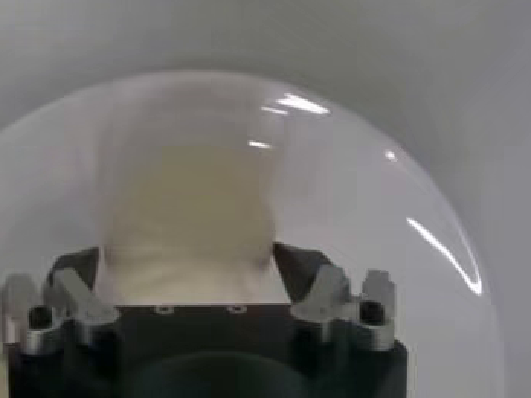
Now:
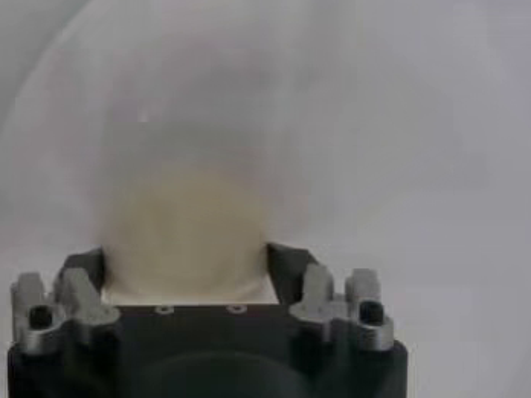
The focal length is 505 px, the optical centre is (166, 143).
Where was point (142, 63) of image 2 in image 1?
[0, 228]
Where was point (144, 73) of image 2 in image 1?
[3, 237]
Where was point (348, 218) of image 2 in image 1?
hidden
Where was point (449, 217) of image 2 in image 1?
hidden
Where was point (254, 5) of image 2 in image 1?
[103, 164]
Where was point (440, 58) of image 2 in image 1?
[285, 193]
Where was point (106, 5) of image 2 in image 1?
out of view
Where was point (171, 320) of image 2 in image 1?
on the gripper
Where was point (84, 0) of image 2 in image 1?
out of view
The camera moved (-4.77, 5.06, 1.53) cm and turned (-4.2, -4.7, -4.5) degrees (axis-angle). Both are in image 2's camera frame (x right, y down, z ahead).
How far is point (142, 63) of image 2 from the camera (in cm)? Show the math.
Same point in image 1: (0, 228)
Lens distortion: small
Corrected for the turn = (0, 228) rotated by (4.2, 4.7, 4.5) degrees = (41, 178)
Disparity in y = 178 - 63 = 115 px
Pixels from centre = 178 - 143 = 35 px
Depth = (focal length * move down - pixels from centre * move ahead) / disparity = (505 * 5.06 - 35 * 1.53) / 115 = (2555.3 - 53.55) / 115 = 2501.75 / 115 = 21.8 cm
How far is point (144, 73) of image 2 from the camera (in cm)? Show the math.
Same point in image 1: (3, 237)
Lens distortion: small
Corrected for the turn = (3, 237) rotated by (4.2, 4.7, 4.5) degrees = (44, 186)
Disparity in y = 186 - 73 = 113 px
Pixels from centre = 186 - 143 = 43 px
Depth = (focal length * move down - pixels from centre * move ahead) / disparity = (505 * 5.06 - 43 * 1.53) / 113 = (2555.3 - 65.79) / 113 = 2489.51 / 113 = 22.0 cm
